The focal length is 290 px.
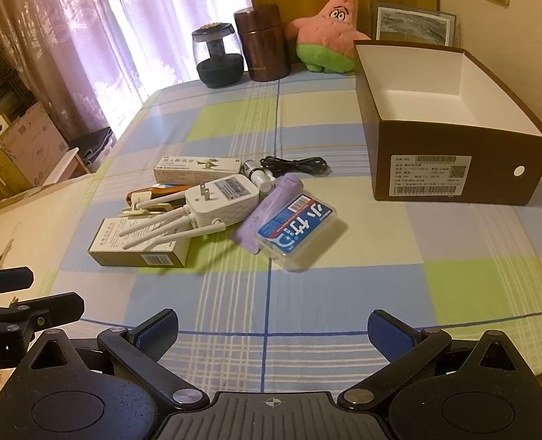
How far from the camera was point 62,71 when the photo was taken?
1.398 meters

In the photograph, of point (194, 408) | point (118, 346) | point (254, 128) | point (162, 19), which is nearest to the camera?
point (194, 408)

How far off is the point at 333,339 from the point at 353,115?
408 mm

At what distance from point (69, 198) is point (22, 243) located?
30.4cm

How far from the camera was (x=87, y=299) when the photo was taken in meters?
0.334

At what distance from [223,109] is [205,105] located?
0.208 feet

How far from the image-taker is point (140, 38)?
1336 mm

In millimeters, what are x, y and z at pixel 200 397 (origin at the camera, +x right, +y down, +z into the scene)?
(-16, 39, 54)

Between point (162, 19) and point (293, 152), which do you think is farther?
point (162, 19)

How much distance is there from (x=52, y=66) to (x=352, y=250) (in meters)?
2.173

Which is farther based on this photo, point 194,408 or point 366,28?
point 366,28

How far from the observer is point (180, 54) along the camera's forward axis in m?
1.466

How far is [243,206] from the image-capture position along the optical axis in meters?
0.358

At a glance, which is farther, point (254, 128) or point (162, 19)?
point (162, 19)

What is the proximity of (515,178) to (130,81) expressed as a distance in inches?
75.42

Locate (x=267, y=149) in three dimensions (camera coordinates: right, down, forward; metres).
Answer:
(-0.007, -0.118, 0.479)

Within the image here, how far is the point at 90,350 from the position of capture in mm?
71

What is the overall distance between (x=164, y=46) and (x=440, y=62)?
151.3cm

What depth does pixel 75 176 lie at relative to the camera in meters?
1.530

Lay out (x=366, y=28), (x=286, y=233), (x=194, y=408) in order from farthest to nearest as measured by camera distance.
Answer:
(x=366, y=28), (x=286, y=233), (x=194, y=408)

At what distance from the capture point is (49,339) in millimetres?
66

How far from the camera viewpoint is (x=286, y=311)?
28.6 cm

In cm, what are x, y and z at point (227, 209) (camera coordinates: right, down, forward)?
(-5.2, -1.3, 34.5)
